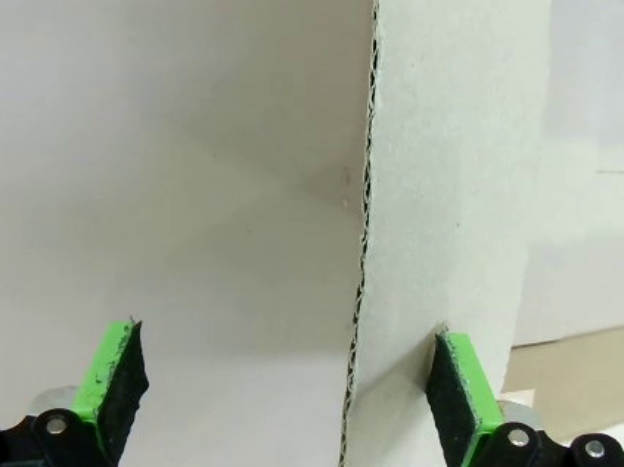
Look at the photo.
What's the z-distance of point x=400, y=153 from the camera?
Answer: about 12.5 cm
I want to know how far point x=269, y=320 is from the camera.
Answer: about 30.6 cm
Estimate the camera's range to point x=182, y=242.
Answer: about 28.2 cm
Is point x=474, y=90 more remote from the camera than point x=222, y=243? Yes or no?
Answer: no
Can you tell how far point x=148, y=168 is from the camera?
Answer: about 26.7 cm
